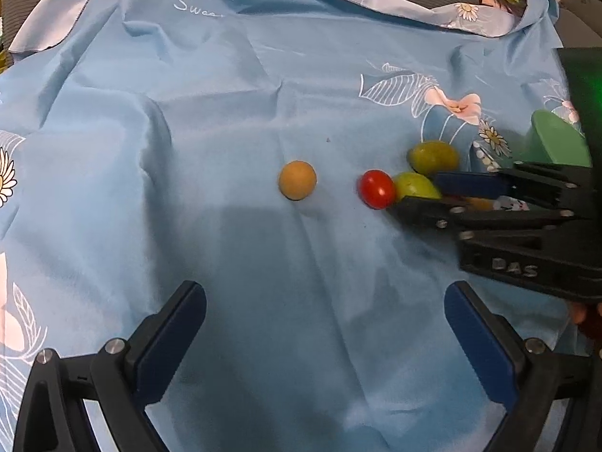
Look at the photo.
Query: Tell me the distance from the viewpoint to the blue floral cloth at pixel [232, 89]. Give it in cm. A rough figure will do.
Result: From where the picture was taken, the blue floral cloth at pixel [232, 89] is about 21 cm away.
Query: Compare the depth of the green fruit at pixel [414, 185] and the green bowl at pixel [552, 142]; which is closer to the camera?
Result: Of the two, the green fruit at pixel [414, 185] and the green bowl at pixel [552, 142], the one nearest the camera is the green fruit.
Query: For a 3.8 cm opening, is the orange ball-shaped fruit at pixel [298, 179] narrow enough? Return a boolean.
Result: true
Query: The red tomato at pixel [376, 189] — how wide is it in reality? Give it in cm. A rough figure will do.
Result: Measured across, the red tomato at pixel [376, 189] comes to 3 cm.
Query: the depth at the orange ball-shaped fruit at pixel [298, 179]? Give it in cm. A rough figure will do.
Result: The z-distance from the camera to the orange ball-shaped fruit at pixel [298, 179] is 19 cm.
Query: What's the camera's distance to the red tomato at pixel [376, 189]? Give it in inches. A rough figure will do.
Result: Seen from the camera, the red tomato at pixel [376, 189] lies at a depth of 8 in.
